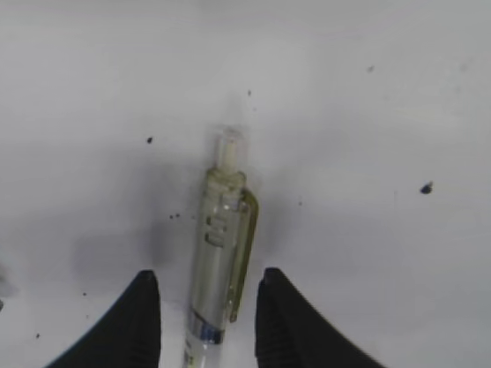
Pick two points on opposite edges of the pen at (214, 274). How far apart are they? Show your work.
True size ≈ 1.6 cm
Edges: (192, 272), (244, 278)
Apparent size = √((244 - 192)² + (278 - 272)²) = 52 px
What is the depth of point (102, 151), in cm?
11.6
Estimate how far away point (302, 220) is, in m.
0.13
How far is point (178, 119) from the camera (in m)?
0.11
